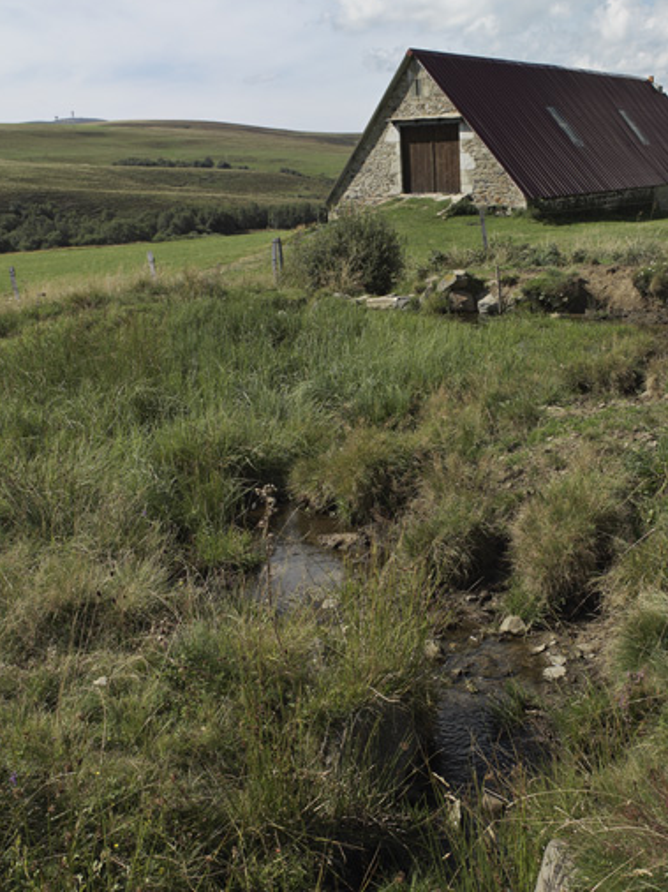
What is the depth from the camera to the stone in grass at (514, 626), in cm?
624.6
